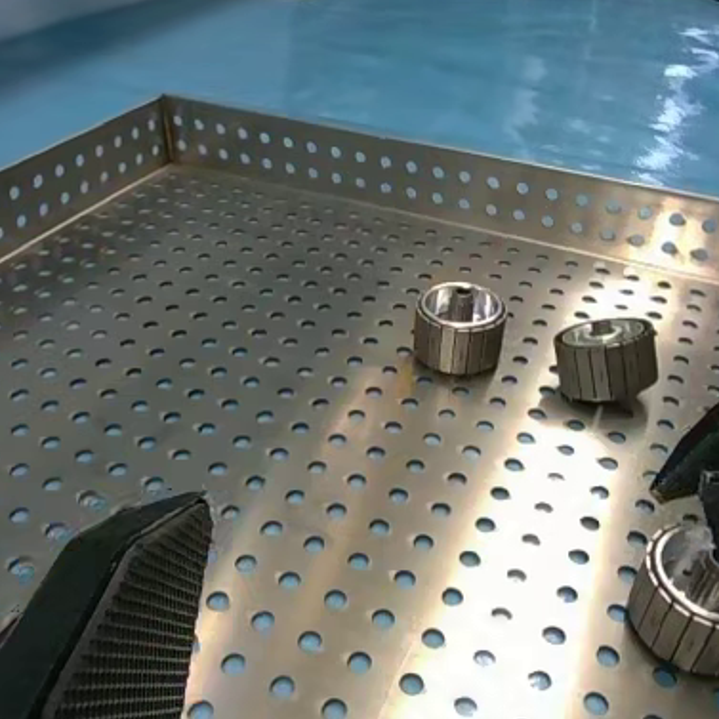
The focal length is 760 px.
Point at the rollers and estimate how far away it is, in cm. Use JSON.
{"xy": [460, 327], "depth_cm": 27.4}
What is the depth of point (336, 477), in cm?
25.0
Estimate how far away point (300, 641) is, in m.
0.20
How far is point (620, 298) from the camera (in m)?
0.34
